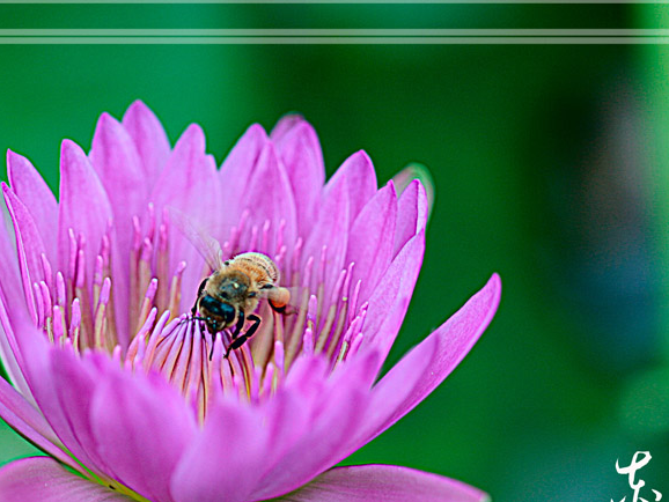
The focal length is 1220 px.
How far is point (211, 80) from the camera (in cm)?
18.1
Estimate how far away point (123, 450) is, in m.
0.111
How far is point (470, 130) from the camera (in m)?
0.182
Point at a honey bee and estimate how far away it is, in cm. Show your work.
Position in the image: (233, 287)
Edges: (176, 212), (257, 329)
Apparent size = sqrt((257 - 176)**2 + (329 - 212)**2) = 142 px
Actual size ~ 1.6 cm
Distance = focal length * actual size / apparent size = 1220 * 1.6 / 142 = 13.7 cm
